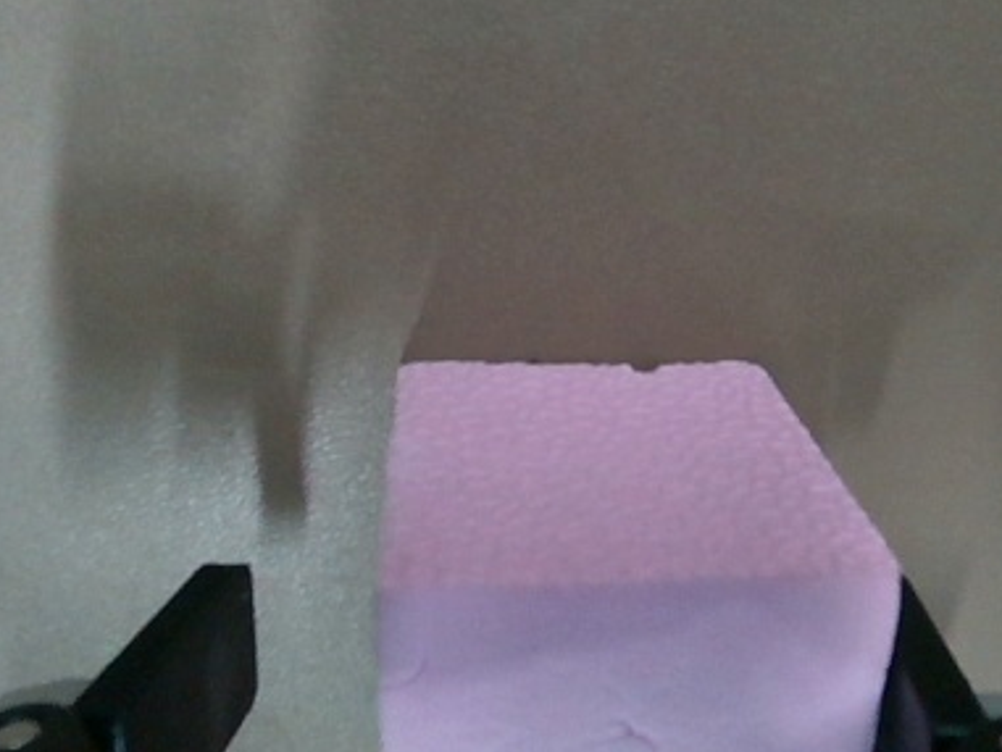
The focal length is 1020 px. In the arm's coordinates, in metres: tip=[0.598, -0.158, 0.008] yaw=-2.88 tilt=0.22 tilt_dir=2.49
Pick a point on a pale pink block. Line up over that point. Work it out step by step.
Pale pink block: at (643, 587)
Spot straight below the gripper: (554, 627)
Offset right in the picture ≈ 0.008 m
Offset up in the picture ≈ 0.035 m
Picture right, in the arm's axes = (cos(yaw), sin(yaw)) = (cos(-2.88), sin(-2.88)) = (-0.966, -0.259)
Picture up, in the arm's axes = (-sin(yaw), cos(yaw)) = (0.259, -0.966)
Move = offset right * picture right + offset up * picture up = 0.008 * (-0.966, -0.259) + 0.035 * (0.259, -0.966) = (0.001, -0.036) m
New position = tip + move = (0.598, -0.158) + (0.001, -0.036) = (0.599, -0.194) m
Length of the move = sqrt(0.001^2 + (-0.036)^2) = 0.036 m
Lined up before the move (within 0.02 m)? 0.036 >= 0.02, so no
